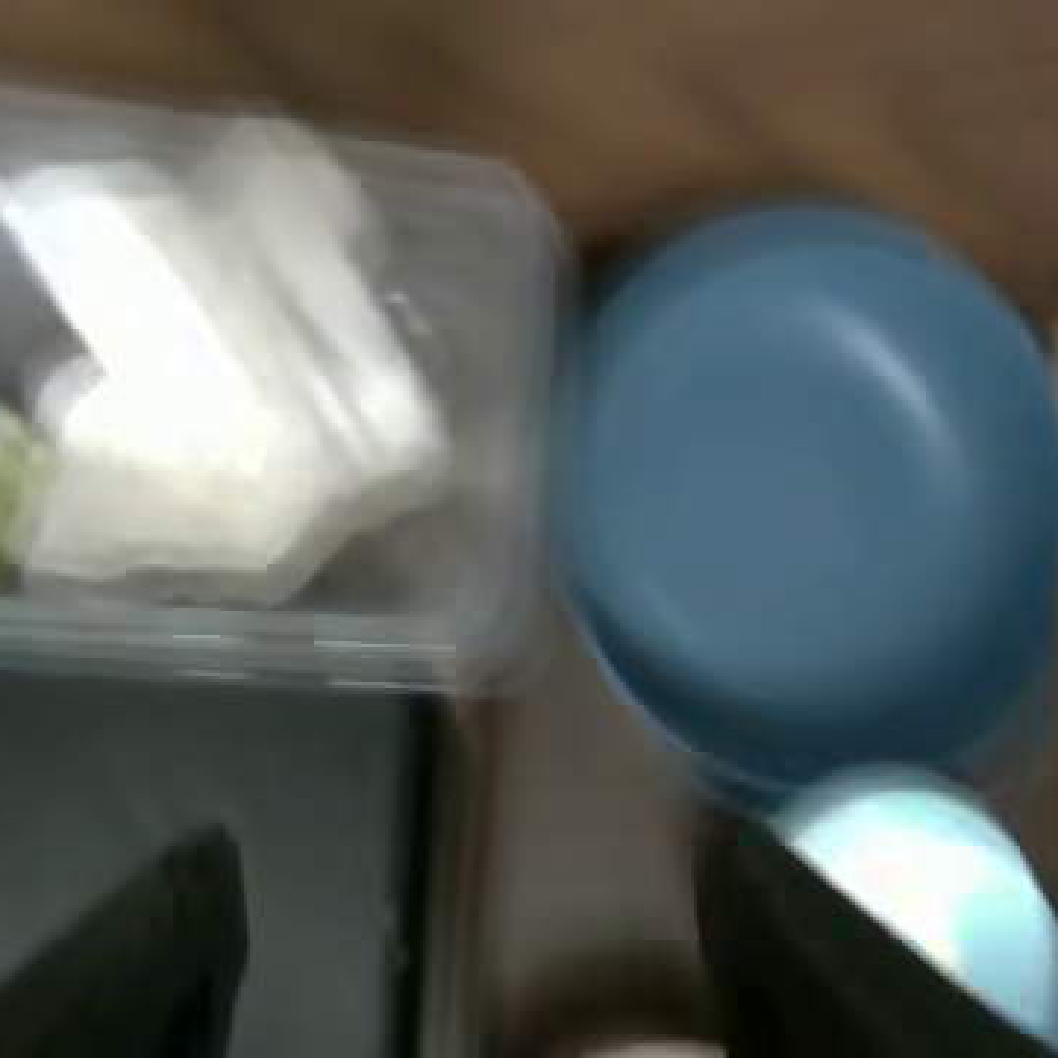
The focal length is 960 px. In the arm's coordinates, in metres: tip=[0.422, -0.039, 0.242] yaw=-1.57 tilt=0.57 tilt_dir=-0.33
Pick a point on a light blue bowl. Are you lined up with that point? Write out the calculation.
Light blue bowl: at (812, 454)
Spot straight below the gripper: (313, 680)
Error right in the picture ≈ 0.191 m
Error up in the picture ≈ 0.089 m
Picture right, in the arm's axes = (cos(yaw), sin(yaw)) = (cos(-1.57), sin(-1.57)) = (0.001, -1.000)
Picture up, in the arm's axes = (-sin(yaw), cos(yaw)) = (1.000, 0.001)
Move = error right · picture right + error up · picture up = 0.191 · (0.001, -1.000) + 0.089 · (1.000, 0.001) = (0.089, -0.191) m
Goal = tip + move = (0.422, -0.039) + (0.089, -0.191) = (0.511, -0.230) m
Length of the move = √(0.089² + (-0.191)²) = 0.211 m
Lined up (within 0.02 m)? 0.211 ≥ 0.02, so no
